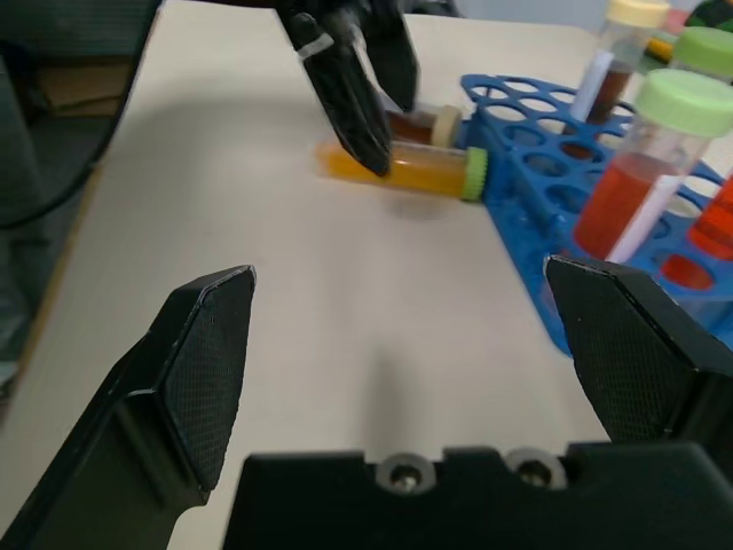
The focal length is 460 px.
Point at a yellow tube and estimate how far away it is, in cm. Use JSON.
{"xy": [451, 172], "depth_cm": 29.0}
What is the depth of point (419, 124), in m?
0.333
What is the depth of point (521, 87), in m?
0.419
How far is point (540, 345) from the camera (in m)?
0.213
